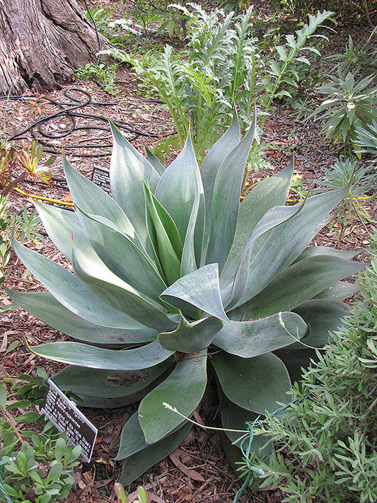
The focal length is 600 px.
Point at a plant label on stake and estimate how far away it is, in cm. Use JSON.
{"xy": [69, 420], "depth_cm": 121.8}
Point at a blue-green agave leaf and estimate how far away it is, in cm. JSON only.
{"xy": [228, 201], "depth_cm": 138.5}
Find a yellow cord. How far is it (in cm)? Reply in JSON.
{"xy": [73, 204], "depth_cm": 199.5}
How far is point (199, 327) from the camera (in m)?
1.166
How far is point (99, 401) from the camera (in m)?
1.357
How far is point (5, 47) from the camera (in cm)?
266.7
